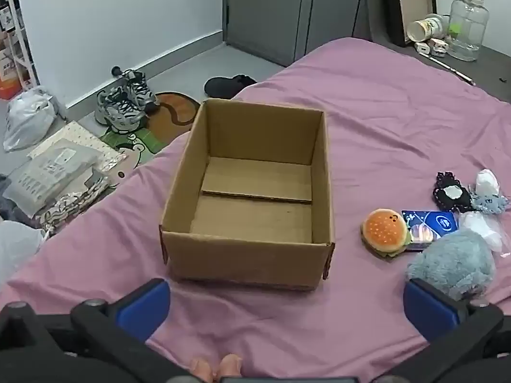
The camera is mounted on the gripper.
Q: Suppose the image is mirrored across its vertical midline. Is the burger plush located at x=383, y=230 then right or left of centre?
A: left
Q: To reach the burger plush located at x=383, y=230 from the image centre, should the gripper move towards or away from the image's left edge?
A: away from
